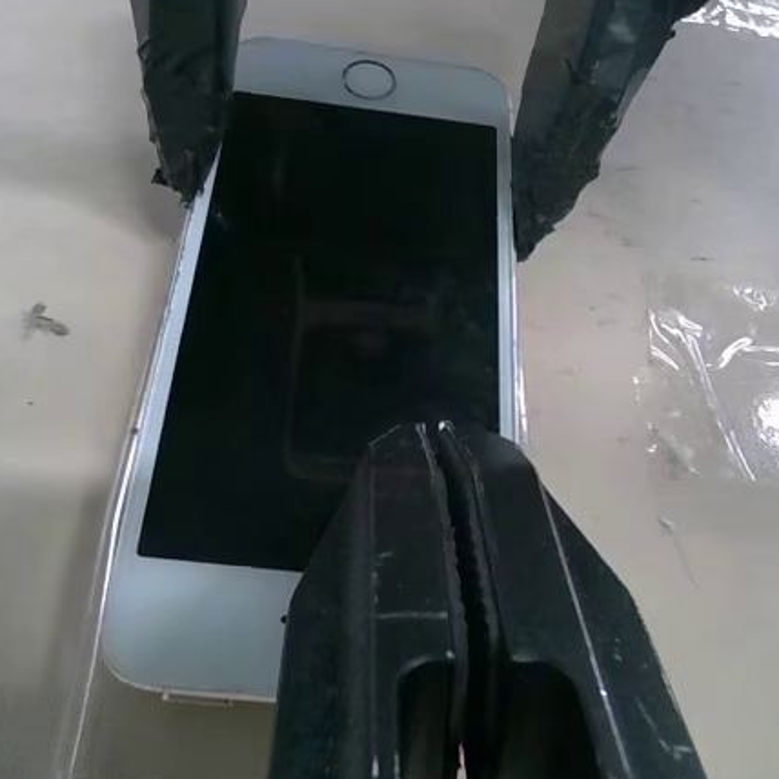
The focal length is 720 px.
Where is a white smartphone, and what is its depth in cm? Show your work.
Location: (341, 310)
Opposite edges: (158, 343), (521, 430)
Apparent span = √((521 − 158)² + (430 − 343)²) = 373 px
Physical span ≈ 5.6 cm
Distance = focal length × physical span ÷ apparent span = 720 × 5.6 ÷ 373 = 10.8 cm
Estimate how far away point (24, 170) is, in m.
0.135
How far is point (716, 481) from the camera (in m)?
0.114
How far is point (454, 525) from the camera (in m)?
0.073
